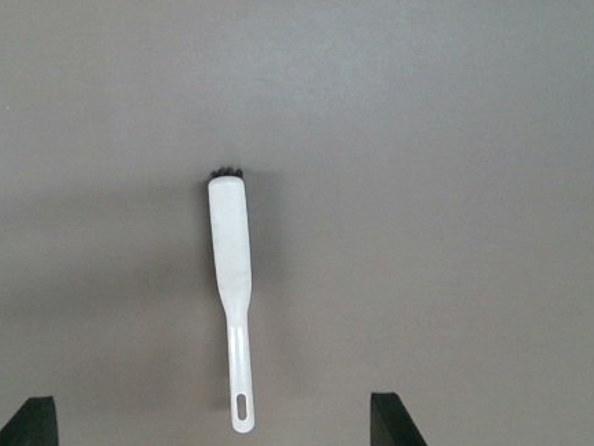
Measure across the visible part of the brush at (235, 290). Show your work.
Actual size ≈ 28.1 cm
Edge pixels: (225, 175), (248, 431)
Size in pixels = √((248 − 225)² + (431 − 175)²) = 257 px
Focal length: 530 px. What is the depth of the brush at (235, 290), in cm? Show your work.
Depth = focal length × actual size ÷ size in pixels = 530 × 28.1 ÷ 257 = 57.9 cm
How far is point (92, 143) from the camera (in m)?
0.60
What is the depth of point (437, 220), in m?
0.62
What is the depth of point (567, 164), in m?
0.61
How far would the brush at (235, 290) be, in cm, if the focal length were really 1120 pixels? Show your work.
Depth = focal length × actual size ÷ size in pixels = 1120 × 28.1 ÷ 257 = 122.5 cm
